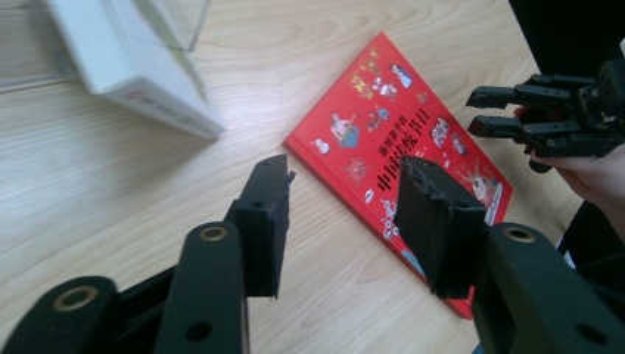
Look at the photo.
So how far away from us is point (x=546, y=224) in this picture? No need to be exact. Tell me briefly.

Roughly 42 centimetres.

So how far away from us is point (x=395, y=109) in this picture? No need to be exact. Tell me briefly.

Roughly 31 centimetres.

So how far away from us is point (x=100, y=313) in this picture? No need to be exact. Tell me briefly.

Roughly 5 centimetres.

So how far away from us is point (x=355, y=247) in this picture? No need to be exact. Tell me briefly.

Roughly 27 centimetres.

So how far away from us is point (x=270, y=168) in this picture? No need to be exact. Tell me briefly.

Roughly 10 centimetres.

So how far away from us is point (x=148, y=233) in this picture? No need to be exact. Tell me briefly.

Roughly 20 centimetres.

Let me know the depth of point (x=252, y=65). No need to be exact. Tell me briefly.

Close to 26 centimetres.

